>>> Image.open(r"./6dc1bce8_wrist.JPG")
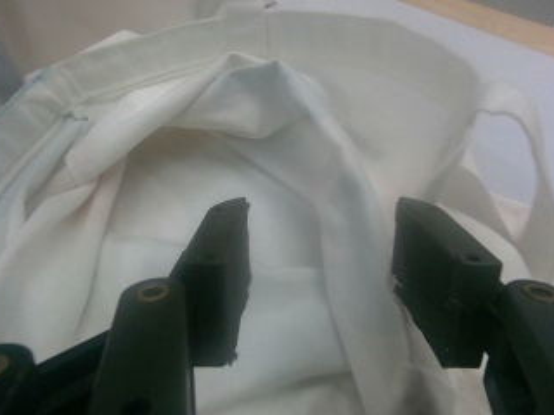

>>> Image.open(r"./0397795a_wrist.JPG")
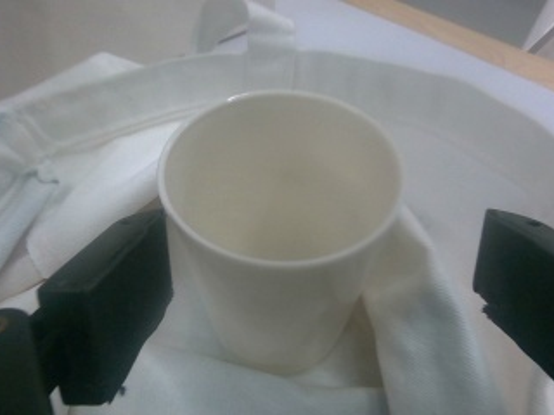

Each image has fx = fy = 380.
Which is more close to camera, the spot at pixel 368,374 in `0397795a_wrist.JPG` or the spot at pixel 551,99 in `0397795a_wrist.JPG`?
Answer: the spot at pixel 368,374 in `0397795a_wrist.JPG`
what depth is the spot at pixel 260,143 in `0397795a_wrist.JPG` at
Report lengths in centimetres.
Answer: 13.8 centimeters
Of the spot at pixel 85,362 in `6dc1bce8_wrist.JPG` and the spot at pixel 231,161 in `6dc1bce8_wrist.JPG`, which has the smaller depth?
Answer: the spot at pixel 85,362 in `6dc1bce8_wrist.JPG`
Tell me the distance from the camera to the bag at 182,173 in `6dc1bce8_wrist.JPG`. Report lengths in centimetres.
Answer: 26.1 centimeters
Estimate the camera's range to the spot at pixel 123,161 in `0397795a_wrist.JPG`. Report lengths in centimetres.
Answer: 17.0 centimeters
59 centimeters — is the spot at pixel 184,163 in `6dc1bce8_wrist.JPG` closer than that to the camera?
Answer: yes
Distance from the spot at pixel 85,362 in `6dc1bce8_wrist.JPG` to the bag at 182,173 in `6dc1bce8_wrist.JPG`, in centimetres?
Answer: 20.5 centimeters
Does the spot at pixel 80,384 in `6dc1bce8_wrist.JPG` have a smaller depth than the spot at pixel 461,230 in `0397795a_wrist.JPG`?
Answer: yes
